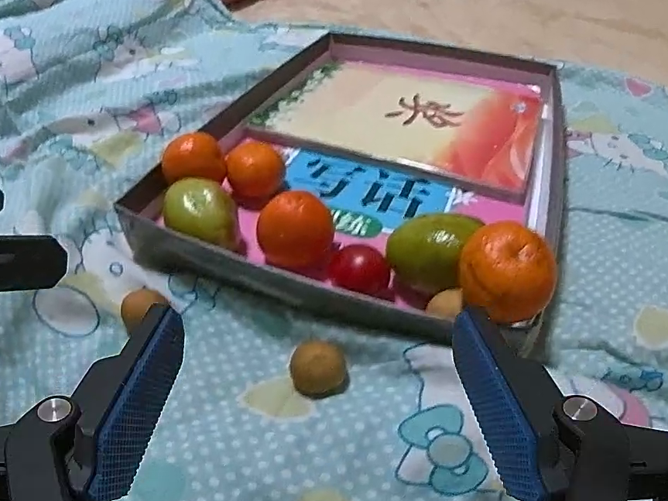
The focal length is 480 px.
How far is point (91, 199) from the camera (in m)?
0.294
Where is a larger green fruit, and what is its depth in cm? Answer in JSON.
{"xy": [423, 250], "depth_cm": 21.1}
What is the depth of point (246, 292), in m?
0.229
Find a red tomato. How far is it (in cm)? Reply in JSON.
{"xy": [359, 267], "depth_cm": 21.7}
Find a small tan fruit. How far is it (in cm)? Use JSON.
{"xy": [316, 368], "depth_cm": 18.6}
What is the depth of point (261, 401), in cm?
18.6
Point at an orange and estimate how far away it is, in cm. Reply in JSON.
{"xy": [509, 271], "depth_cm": 16.6}
